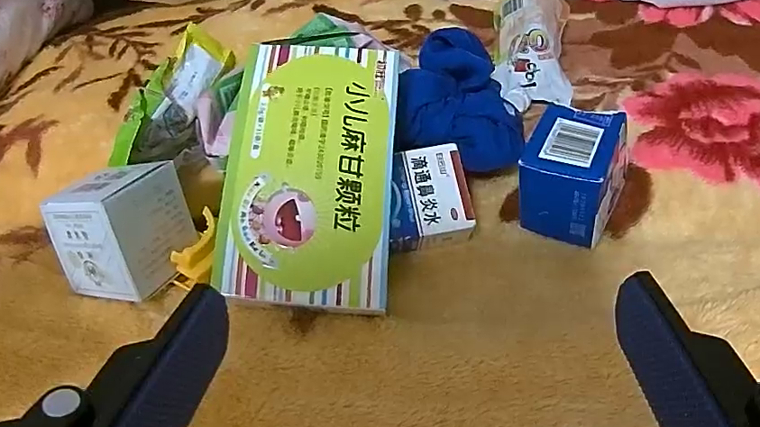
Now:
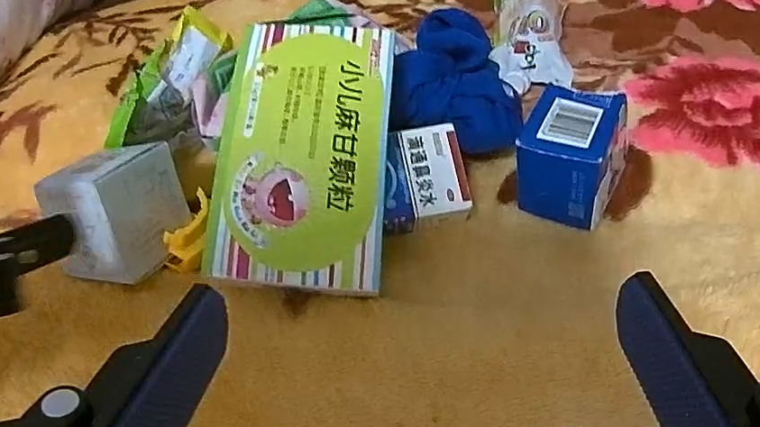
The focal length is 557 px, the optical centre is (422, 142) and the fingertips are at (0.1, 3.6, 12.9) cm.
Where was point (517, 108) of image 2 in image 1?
[519, 127]
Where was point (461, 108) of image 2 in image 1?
[463, 128]
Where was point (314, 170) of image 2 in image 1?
[321, 190]
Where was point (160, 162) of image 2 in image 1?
[167, 181]
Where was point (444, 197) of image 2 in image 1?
[447, 216]
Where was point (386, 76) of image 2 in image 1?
[391, 97]
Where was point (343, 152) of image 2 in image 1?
[350, 173]
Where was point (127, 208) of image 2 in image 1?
[135, 227]
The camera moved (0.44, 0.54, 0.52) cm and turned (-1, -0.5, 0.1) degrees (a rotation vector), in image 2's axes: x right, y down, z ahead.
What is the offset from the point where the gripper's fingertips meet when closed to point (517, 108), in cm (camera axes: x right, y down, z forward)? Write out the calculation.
In image 1: (519, 127)
Lens distortion: small
With the camera's turn undone = (519, 127) rotated by (1, 0.5, -0.1) degrees = (524, 117)
Disparity in y = 117 - 108 = 9 px, too small to triangulate
Estimated depth ~ 31.8 cm
Right of the camera = (x - centre x) * depth / focal length = (517 - 422) * 31.8 / 557 = 5.4 cm
Down from the camera = (y - centre y) * depth / focal length = (108 - 142) * 31.8 / 557 = -1.9 cm
From the fingertips = (right, down, depth) - fingertips = (5.4, -1.9, 31.8) - (0.1, 3.6, 12.9) = (5.3, -5.5, 18.9) cm
Would closing now pinch that exact spot? no
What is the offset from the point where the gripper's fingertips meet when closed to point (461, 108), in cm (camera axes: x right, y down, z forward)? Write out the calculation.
In image 1: (463, 128)
Lens distortion: small
With the camera's turn undone = (463, 128) rotated by (1, 0.5, -0.1) degrees = (468, 118)
Disparity in y = 118 - 108 = 10 px
Pixels from centre = 118 - 142 = -24 px
Depth = (focal length * move down - pixels from centre * move ahead) / disparity = (557 * 0.54 - (-24) * 0.52) / 10 = (300.78 - (-12.48)) / 10 = 313.26 / 10 = 31.3 cm
Right of the camera = (x - centre x) * depth / focal length = (461 - 422) * 31.3 / 557 = 2.2 cm
Down from the camera = (y - centre y) * depth / focal length = (108 - 142) * 31.3 / 557 = -1.9 cm
From the fingertips = (right, down, depth) - fingertips = (2.2, -1.9, 31.3) - (0.1, 3.6, 12.9) = (2.1, -5.5, 18.4) cm
Would closing now pinch that exact spot? no
